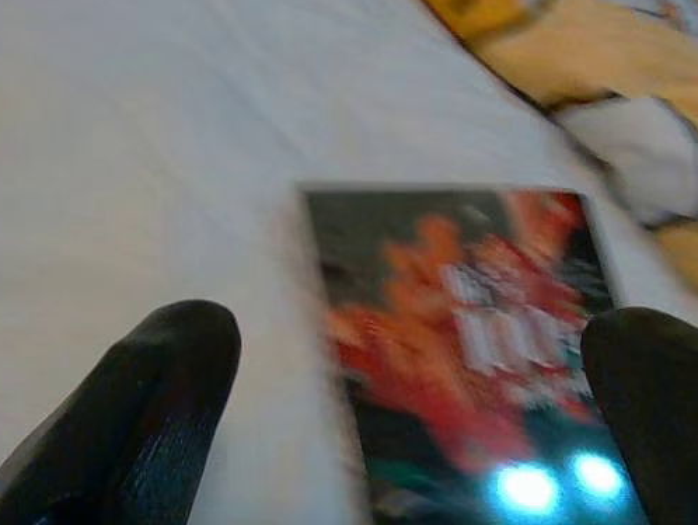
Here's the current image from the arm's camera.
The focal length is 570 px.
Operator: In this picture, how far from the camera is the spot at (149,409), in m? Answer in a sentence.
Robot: The z-distance from the camera to the spot at (149,409) is 0.066 m.
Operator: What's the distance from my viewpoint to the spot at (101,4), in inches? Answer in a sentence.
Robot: The spot at (101,4) lies at roughly 9.8 in from the camera.
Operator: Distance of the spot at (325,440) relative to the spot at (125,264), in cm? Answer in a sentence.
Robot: Measured in 3D, the distance from the spot at (125,264) to the spot at (325,440) is 8.6 cm.
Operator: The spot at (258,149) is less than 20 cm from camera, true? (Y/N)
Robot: N.
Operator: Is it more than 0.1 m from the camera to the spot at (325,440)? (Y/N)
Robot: Y.
